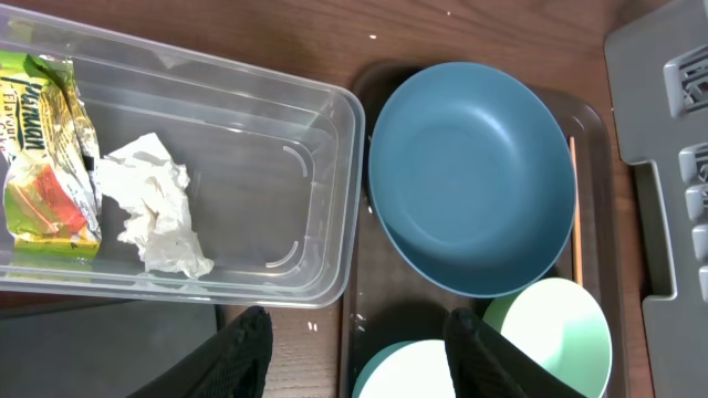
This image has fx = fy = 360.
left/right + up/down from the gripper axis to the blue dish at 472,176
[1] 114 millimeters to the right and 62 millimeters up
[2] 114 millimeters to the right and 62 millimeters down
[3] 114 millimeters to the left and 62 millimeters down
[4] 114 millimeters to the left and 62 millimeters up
2
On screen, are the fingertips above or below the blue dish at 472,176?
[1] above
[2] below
2
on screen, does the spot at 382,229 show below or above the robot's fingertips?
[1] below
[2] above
2
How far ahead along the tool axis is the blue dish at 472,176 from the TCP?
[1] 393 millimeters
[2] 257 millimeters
2
